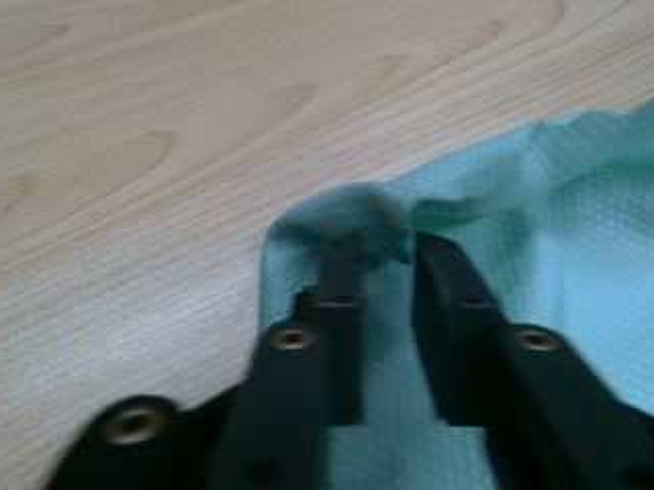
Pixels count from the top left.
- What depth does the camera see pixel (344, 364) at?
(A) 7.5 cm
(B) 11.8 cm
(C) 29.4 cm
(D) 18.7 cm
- A
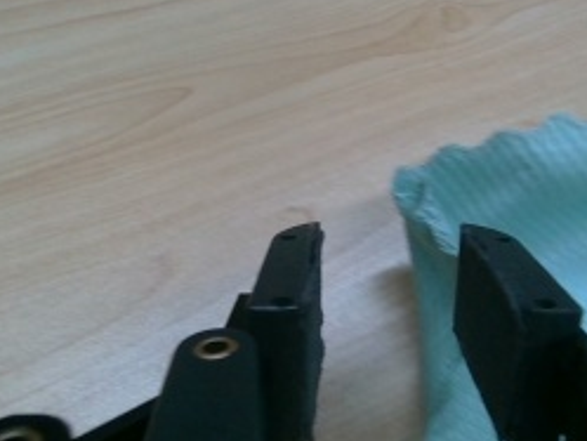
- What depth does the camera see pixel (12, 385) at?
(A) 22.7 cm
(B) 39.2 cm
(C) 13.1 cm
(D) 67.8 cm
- C
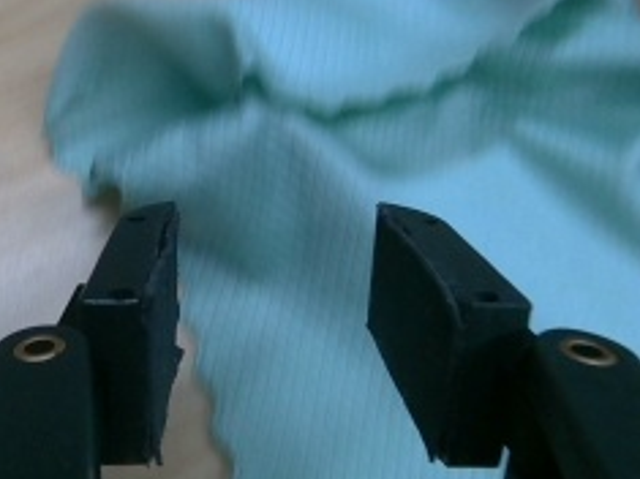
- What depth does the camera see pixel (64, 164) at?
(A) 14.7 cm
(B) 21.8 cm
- A
